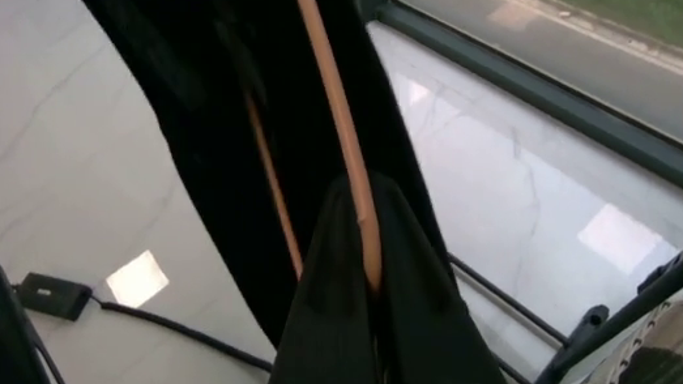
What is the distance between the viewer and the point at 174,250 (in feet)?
3.94

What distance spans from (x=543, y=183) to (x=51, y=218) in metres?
1.50

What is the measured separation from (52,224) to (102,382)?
57.0 centimetres

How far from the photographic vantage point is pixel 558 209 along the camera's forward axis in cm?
111.2

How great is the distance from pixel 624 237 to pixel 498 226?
29.6 cm

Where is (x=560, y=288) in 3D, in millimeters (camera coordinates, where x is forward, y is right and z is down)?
(1014, 523, 229)

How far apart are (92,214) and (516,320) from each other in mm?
1270

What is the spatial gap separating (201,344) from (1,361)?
68.1 cm

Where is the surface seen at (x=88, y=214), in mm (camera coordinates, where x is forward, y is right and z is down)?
(1310, -812, 74)

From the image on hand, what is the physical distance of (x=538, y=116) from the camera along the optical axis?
126.7 cm

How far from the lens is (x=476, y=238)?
110.3 centimetres

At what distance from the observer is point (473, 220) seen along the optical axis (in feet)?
3.70

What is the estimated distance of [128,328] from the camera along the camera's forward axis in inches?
43.22

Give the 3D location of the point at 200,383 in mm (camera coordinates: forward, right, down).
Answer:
(1007, -344, 469)

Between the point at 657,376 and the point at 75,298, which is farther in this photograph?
the point at 75,298

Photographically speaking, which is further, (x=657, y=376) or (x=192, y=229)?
(x=192, y=229)

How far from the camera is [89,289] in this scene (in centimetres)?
116.2

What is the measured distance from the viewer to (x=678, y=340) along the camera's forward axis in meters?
0.65

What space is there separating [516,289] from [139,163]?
1204 mm

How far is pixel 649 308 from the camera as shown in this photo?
0.61 metres

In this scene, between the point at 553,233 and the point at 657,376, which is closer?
the point at 657,376
